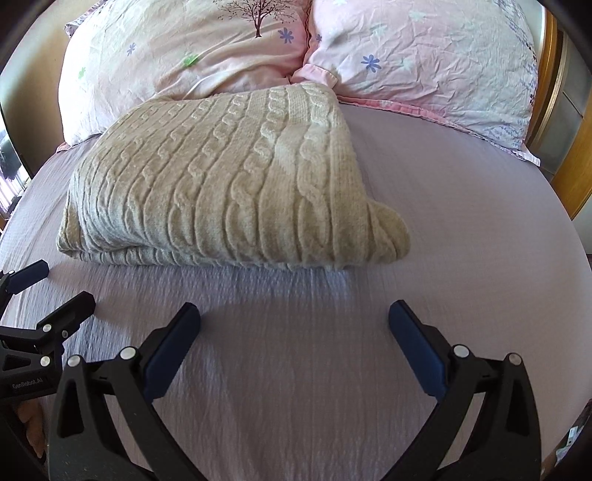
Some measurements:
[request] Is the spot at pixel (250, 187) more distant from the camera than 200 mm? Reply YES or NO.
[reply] NO
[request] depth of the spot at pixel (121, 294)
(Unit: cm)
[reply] 11.5 cm
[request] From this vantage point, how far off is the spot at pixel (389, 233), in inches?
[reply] 3.2 in
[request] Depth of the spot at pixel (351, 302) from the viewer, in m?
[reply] 0.115 m
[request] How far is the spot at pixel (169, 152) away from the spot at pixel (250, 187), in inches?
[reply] 2.4 in
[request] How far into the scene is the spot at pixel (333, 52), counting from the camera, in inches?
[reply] 8.5 in
